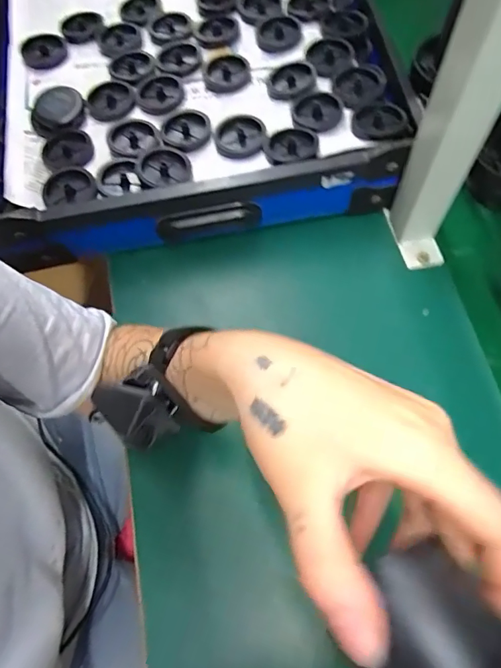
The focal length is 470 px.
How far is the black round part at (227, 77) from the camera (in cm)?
52.2
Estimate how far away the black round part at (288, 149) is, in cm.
46.4
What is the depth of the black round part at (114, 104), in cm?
51.4
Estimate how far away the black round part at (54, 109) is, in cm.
49.8
